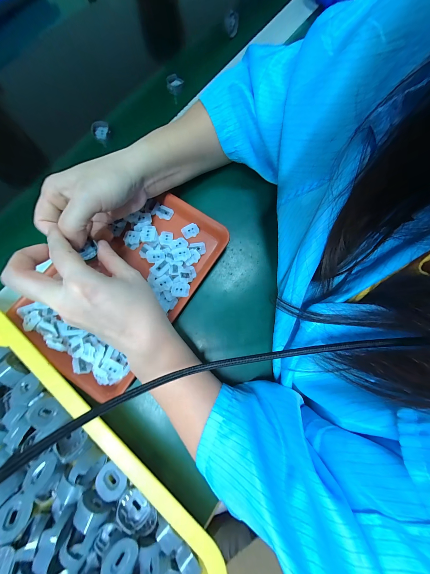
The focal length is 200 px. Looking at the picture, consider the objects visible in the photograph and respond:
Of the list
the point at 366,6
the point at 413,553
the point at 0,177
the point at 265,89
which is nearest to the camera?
the point at 413,553

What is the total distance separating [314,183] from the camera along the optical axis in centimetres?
18.9

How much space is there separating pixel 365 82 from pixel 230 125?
0.123 metres

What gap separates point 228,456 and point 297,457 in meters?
0.056

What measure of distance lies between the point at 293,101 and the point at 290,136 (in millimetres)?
31

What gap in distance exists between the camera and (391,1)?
0.142 m

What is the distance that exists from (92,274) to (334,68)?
0.264 m

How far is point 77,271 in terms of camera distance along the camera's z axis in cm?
15.3

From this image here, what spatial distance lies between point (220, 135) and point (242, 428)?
0.297 metres

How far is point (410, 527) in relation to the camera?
10.5 cm

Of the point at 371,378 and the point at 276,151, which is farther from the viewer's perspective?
the point at 276,151

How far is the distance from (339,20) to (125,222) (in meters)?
0.281

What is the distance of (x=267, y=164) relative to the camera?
0.837ft

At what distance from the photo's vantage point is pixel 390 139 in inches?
5.03

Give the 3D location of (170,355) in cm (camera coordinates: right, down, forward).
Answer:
(-4.0, 6.0, 17.5)

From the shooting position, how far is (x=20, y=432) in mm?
190

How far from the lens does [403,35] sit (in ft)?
0.446

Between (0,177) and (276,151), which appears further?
(0,177)

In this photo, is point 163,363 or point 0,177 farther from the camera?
point 0,177

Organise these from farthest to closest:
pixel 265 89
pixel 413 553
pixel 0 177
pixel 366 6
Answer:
pixel 0 177 > pixel 265 89 > pixel 366 6 > pixel 413 553

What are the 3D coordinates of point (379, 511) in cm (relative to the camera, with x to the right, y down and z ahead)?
(9.7, 13.2, 11.7)

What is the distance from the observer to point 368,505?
12.3cm

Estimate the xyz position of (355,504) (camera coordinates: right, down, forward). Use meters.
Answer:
(0.091, 0.140, 0.128)
